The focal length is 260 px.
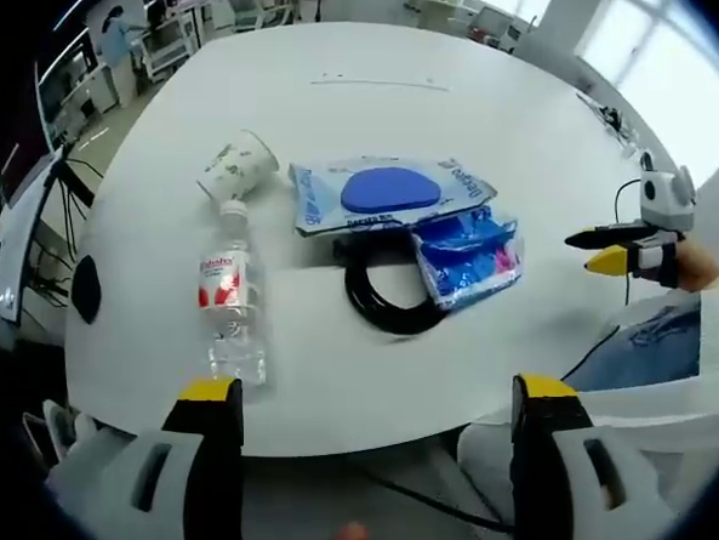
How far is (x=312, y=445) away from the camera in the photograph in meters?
0.190

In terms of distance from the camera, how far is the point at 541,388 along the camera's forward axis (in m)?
0.073

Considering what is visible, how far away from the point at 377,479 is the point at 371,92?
0.567 m

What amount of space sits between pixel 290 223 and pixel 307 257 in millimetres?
47

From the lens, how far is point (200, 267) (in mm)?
192

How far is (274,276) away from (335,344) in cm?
9.0

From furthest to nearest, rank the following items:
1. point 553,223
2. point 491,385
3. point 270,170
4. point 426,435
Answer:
point 553,223
point 270,170
point 491,385
point 426,435

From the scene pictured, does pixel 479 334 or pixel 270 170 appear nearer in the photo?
pixel 479 334

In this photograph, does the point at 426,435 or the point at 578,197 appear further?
the point at 578,197

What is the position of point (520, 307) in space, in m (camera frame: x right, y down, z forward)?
(0.188, 0.045, 0.255)

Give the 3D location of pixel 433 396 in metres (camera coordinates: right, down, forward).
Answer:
(0.069, 0.121, 0.215)

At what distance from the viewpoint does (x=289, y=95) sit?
37.4cm

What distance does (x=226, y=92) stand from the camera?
1.249 feet

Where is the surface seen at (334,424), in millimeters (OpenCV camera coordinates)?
(-25, 139, 200)

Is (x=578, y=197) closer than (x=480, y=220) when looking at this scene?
No

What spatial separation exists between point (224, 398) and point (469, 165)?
39.1 cm

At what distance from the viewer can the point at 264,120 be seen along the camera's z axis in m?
0.341

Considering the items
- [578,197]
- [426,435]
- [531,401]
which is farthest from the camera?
[578,197]

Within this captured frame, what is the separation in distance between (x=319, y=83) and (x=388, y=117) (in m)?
0.173

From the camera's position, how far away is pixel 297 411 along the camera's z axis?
0.664ft

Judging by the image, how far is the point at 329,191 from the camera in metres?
0.264

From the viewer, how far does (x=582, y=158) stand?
418 mm

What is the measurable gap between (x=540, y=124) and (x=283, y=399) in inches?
29.10
